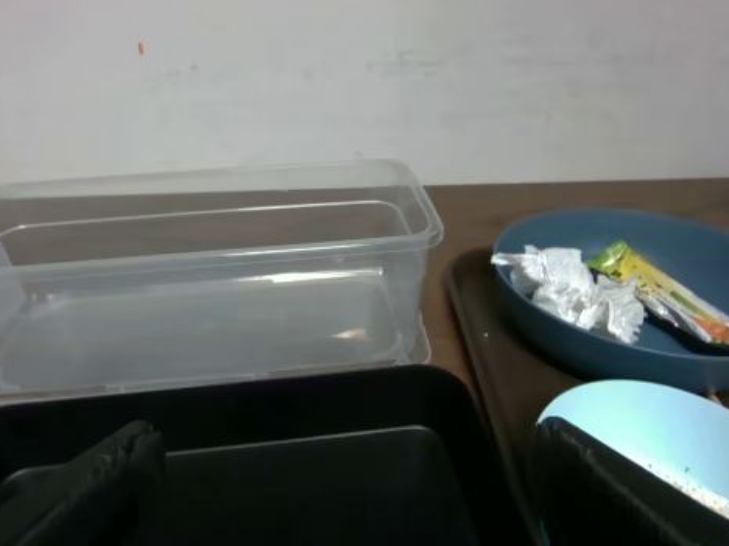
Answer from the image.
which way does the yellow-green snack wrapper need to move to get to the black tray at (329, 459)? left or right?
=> left
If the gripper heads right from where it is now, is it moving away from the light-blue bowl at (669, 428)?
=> no
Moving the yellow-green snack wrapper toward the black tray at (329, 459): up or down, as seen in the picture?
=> down
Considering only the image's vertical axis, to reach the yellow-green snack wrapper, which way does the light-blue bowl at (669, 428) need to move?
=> up
